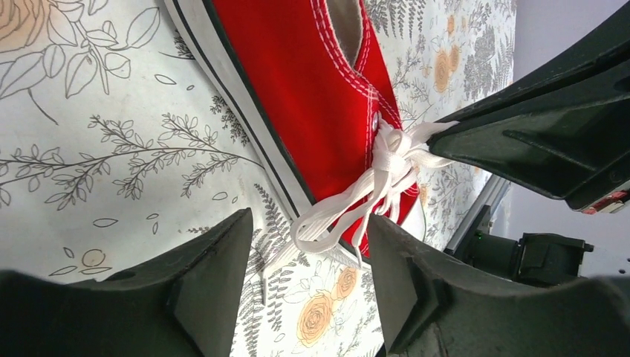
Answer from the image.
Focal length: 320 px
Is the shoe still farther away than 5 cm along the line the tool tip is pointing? nope
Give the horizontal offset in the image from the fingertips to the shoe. 0.9 cm to the left
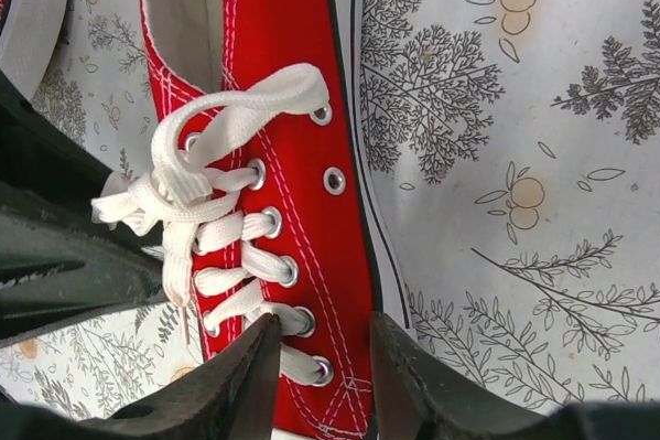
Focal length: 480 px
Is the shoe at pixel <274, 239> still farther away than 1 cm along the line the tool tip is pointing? yep
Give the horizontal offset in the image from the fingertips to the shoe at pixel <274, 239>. 1.5 cm to the left
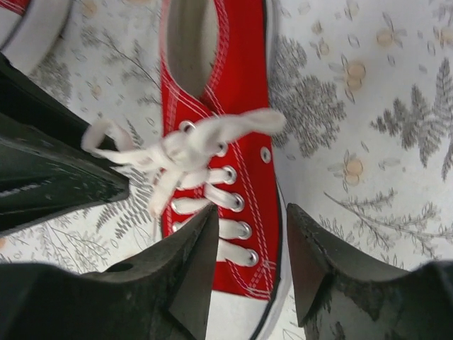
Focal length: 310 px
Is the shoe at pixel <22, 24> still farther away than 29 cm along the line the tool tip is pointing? nope
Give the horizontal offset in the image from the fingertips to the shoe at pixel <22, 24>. 17.3 cm to the left
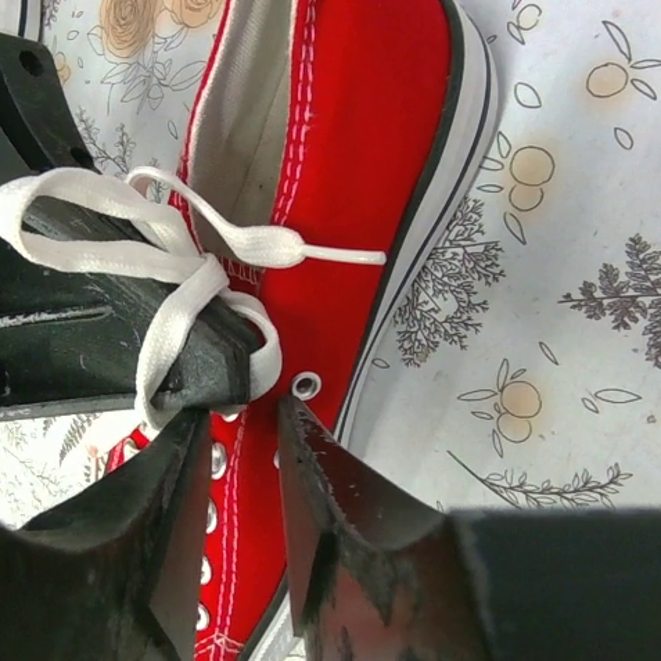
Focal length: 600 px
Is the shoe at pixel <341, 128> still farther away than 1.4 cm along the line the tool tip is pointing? yep
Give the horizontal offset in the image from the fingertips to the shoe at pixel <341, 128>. 2.1 cm to the right
